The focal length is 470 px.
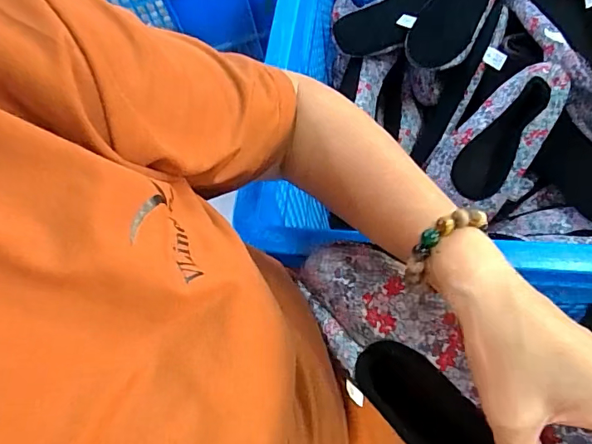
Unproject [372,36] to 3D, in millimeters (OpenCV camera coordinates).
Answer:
(121, -283, 707)

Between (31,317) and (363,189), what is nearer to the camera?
(31,317)

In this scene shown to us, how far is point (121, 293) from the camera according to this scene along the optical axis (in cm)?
19.2

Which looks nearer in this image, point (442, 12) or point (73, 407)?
point (73, 407)

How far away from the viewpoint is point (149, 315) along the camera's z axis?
20.6 cm

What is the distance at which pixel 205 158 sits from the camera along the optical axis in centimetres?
25.6

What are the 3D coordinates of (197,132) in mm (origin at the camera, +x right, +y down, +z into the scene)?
(-50, -47, 251)

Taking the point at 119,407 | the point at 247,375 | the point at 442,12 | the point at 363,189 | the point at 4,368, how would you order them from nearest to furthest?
the point at 4,368 < the point at 119,407 < the point at 247,375 < the point at 363,189 < the point at 442,12

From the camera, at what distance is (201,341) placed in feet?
0.705

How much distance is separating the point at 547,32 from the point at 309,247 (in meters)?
0.439

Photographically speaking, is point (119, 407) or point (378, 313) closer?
point (119, 407)

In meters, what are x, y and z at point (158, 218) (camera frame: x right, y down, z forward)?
(-0.057, -0.001, 0.205)

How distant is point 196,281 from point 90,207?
0.053 m

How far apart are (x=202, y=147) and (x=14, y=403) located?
0.459 feet

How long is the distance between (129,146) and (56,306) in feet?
0.231

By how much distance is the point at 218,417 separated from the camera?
0.692ft

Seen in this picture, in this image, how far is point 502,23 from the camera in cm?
63.2

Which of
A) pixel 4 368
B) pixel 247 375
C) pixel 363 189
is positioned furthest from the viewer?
pixel 363 189

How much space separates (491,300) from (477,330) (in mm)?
17

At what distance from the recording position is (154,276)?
196 mm

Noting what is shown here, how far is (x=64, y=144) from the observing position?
181 millimetres

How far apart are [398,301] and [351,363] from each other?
51 mm

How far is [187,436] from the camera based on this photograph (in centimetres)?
20.5
